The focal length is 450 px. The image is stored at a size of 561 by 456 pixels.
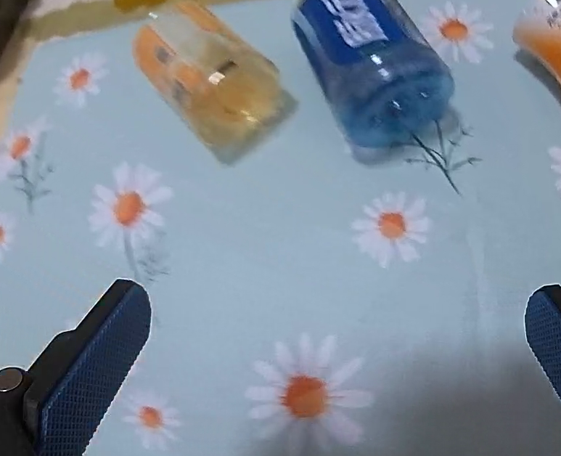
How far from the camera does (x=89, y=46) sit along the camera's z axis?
13.08 inches

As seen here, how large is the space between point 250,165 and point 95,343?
0.186m

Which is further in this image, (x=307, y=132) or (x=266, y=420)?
(x=307, y=132)

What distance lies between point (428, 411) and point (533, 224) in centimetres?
11.4

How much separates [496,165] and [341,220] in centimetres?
9.3

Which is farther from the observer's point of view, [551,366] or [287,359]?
[287,359]

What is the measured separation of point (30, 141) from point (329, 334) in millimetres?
269

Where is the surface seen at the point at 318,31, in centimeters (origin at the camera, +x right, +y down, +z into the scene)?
(1.8, -10.3, 22.0)

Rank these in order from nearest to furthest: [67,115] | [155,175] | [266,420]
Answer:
[266,420], [155,175], [67,115]

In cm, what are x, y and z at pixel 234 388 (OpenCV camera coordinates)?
(-2.6, 8.6, 22.8)

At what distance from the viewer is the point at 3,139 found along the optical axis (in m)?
0.324

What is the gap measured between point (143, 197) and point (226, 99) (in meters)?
0.087

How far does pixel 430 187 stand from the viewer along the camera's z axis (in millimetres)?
235

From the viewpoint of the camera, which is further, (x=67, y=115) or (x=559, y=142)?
(x=67, y=115)

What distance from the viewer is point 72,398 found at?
0.079 meters

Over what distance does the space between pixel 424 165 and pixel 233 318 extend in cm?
13.5

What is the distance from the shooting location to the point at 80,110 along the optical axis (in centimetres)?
31.1

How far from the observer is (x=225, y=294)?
0.244 m

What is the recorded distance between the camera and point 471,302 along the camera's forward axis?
0.212 meters

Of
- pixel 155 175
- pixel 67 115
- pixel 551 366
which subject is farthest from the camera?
pixel 67 115

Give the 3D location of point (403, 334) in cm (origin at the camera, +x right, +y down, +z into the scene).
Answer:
(6.0, 5.5, 21.6)

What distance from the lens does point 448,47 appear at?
0.843ft

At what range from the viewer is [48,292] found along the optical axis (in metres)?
0.271
